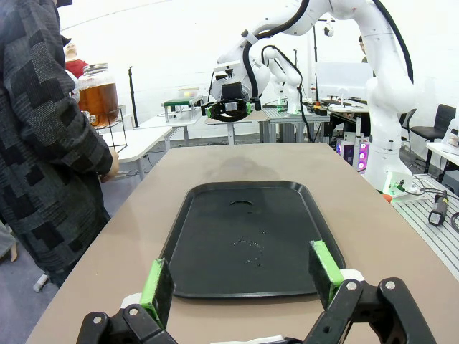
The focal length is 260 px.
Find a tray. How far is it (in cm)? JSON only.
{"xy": [247, 243], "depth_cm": 41.1}
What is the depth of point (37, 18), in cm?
32.8
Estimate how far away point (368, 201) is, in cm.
50.2
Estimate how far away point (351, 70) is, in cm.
207.2
